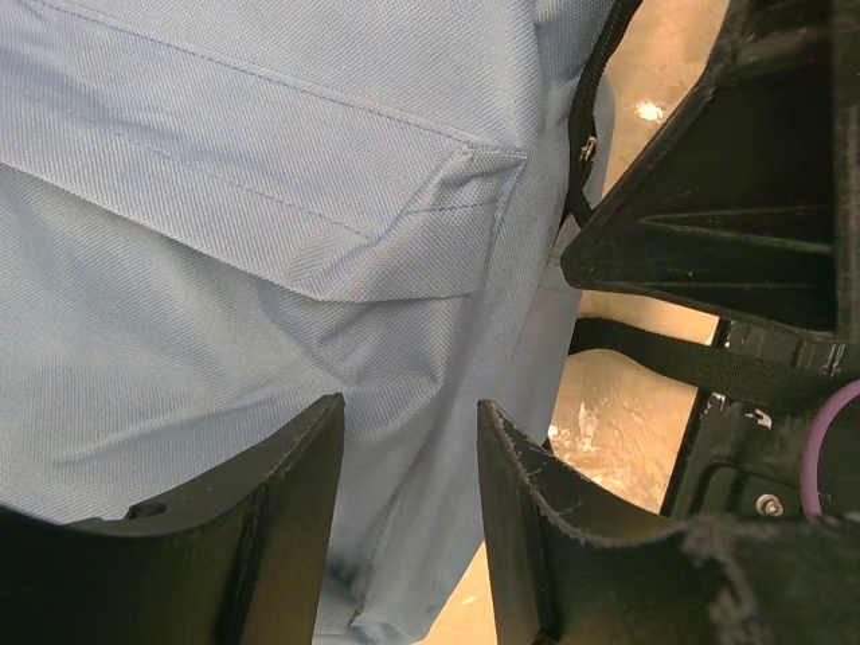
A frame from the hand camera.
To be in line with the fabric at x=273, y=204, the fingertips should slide 0.041 metres left.
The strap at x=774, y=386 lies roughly 0.252 metres from the fingertips.
